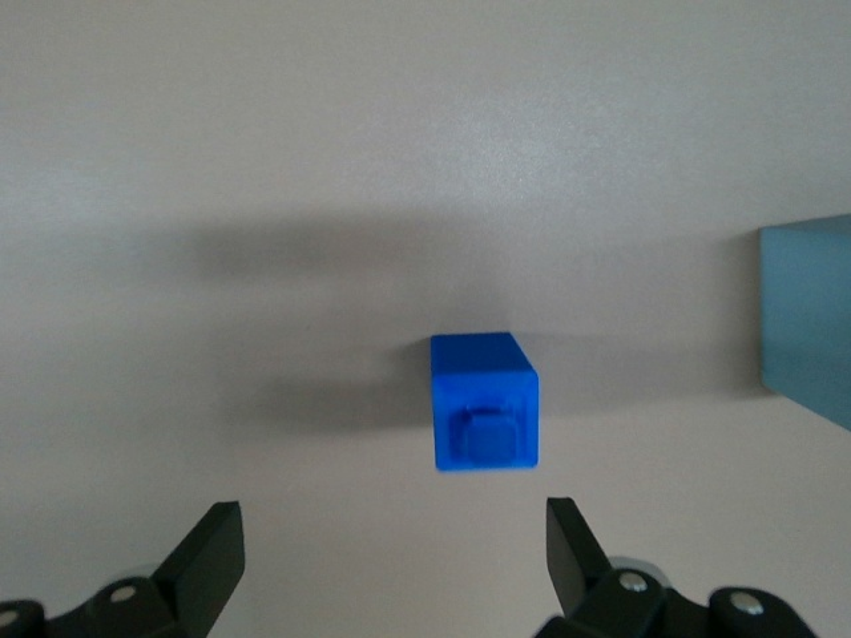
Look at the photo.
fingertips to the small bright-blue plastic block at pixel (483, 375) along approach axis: 6.6 centimeters
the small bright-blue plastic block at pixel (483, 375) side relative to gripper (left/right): right
